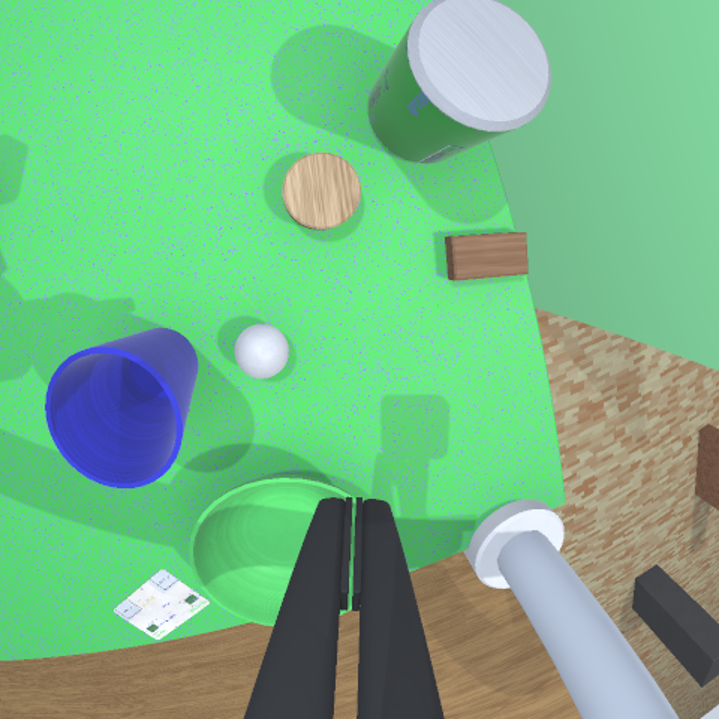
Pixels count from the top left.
The distance from the camera to the cylinder at (x=321, y=190) is 260 mm.
The distance from the camera to the bowl at (x=258, y=542) is 336 mm.
The distance from the camera to the spot at pixel (x=436, y=71) is 170 mm.
The distance from the camera to the can at (x=459, y=80) is 172 mm.
The distance from the camera to the cup at (x=123, y=406) is 262 mm.
The distance from the camera to the ball at (x=261, y=351) is 268 mm.
